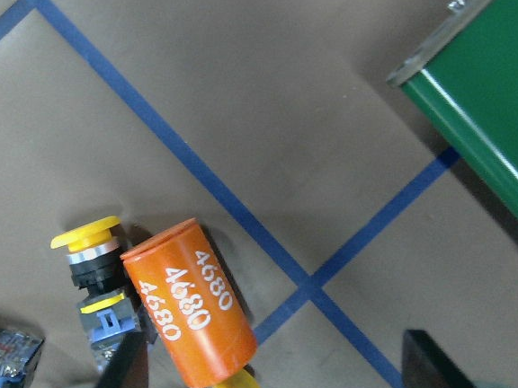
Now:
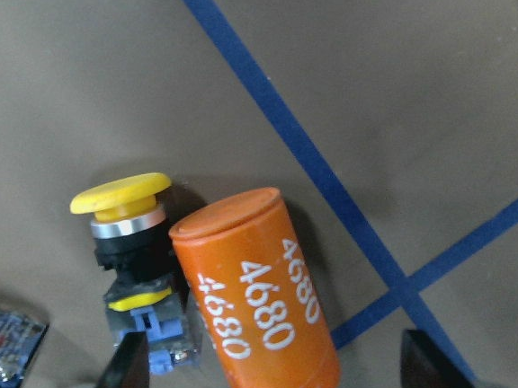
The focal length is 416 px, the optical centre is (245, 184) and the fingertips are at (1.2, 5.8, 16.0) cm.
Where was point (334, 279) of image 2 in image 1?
[255, 283]
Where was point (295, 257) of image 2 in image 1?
[207, 263]
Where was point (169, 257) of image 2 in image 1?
[124, 274]
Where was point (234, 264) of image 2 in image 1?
[161, 270]
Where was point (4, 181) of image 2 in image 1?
[6, 234]
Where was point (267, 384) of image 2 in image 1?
[196, 356]
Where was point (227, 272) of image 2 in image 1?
[157, 277]
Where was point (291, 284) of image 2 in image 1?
[205, 282]
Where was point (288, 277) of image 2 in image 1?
[202, 277]
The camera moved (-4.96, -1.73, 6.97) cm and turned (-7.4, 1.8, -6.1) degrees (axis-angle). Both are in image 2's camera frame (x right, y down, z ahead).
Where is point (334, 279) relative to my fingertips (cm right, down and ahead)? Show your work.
Match in image 1: (255, 283)
Lens distortion: small
Corrected for the turn = (255, 283) rotated by (7.4, -1.8, 6.1) degrees = (234, 228)
Parallax in x = 234 - 334 = -100 px
Pixels from centre = 234 - 245 = -11 px
Depth = (focal length · move right - pixels from centre · move ahead) / parallax = (416 · (-4.96) - (-11) · 6.97) / (-100) = (-2063.36 - (-76.67)) / (-100) = -1986.69 / (-100) = 19.9 cm
Right of the camera = (x - centre x) · depth / focal length = (334 - 245) · 19.9 / 416 = 4.3 cm
Down from the camera = (y - centre y) · depth / focal length = (279 - 184) · 19.9 / 416 = 4.5 cm
Offset = (right, down, depth) - fingertips = (4.3, 4.5, 19.9) - (1.2, 5.8, 16.0) = (3.1, -1.3, 3.9) cm
Would closing now pinch that exact spot? no
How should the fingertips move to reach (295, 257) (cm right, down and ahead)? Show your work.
Match in image 1: (207, 263)
Lens distortion: small
Corrected for the turn = (207, 263) rotated by (7.4, -1.8, 6.1) degrees = (189, 204)
Parallax in x = 189 - 295 = -106 px
Pixels from centre = 189 - 245 = -56 px
Depth = (focal length · move right - pixels from centre · move ahead) / parallax = (416 · (-4.96) - (-56) · 6.97) / (-106) = (-2063.36 - (-390.32)) / (-106) = -1673.04 / (-106) = 15.8 cm
Right of the camera = (x - centre x) · depth / focal length = (295 - 245) · 15.8 / 416 = 1.9 cm
Down from the camera = (y - centre y) · depth / focal length = (257 - 184) · 15.8 / 416 = 2.8 cm
Offset = (right, down, depth) - fingertips = (1.9, 2.8, 15.8) - (1.2, 5.8, 16.0) = (0.7, -3.0, -0.2) cm
Would closing now pinch that exact spot? no
